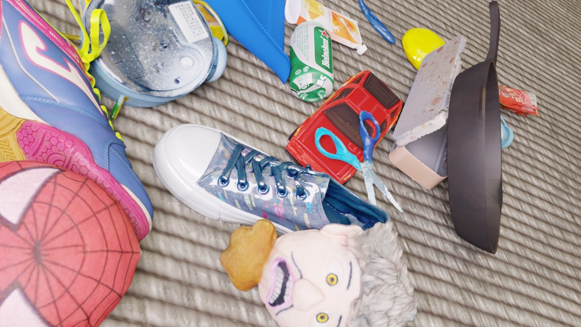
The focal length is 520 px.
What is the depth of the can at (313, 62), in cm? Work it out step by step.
Edge pixels: (311, 21), (311, 102)
Physical size parallel to the image plane ≈ 9.9 cm
Size in the image = 102 - 21 = 81 px
Depth = focal length · physical size / size in the image = 520 · 9.9 / 81 = 63.6 cm
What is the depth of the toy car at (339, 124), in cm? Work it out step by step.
Edge pixels: (384, 83), (302, 166)
Physical size parallel to the image plane ≈ 13.8 cm
Size in the image = √((384 - 302)² + (166 - 83)²) = 117 px
Depth = focal length · physical size / size in the image = 520 · 13.8 / 117 = 61.3 cm
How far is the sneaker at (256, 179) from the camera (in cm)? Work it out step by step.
Edge pixels: (165, 132), (385, 222)
Physical size parallel to the image plane ≈ 22.4 cm
Size in the image = √((385 - 165)² + (222 - 132)²) = 238 px
Depth = focal length · physical size / size in the image = 520 · 22.4 / 238 = 48.9 cm
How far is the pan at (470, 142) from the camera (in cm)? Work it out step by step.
Edge pixels: (489, 3), (492, 253)
Physical size parallel to the image plane ≈ 31.6 cm
Size in the image = √((492 - 489)² + (253 - 3)²) = 250 px
Depth = focal length · physical size / size in the image = 520 · 31.6 / 250 = 65.7 cm
